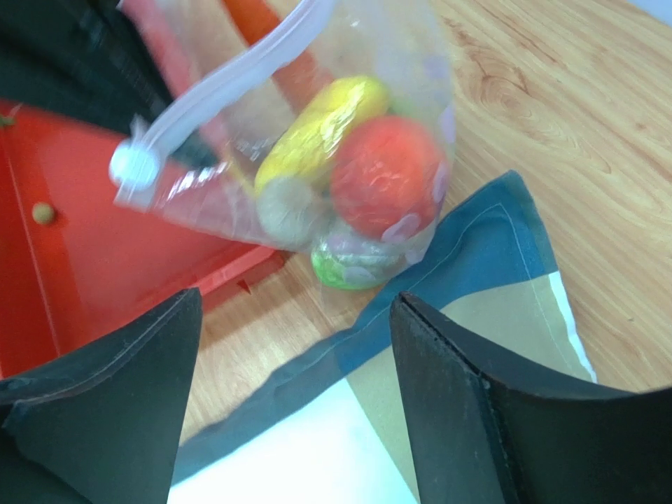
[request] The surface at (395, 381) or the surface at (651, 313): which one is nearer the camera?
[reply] The surface at (395, 381)
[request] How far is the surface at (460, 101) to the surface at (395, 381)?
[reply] Around 32.3 centimeters
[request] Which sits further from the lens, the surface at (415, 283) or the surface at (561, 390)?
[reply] The surface at (415, 283)
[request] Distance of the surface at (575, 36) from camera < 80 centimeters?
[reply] Yes
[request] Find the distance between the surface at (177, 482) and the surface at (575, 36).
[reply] Around 53.4 centimeters
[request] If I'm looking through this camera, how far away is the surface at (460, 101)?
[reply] Around 47.0 centimeters
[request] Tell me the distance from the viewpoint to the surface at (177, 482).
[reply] Around 27.8 centimeters
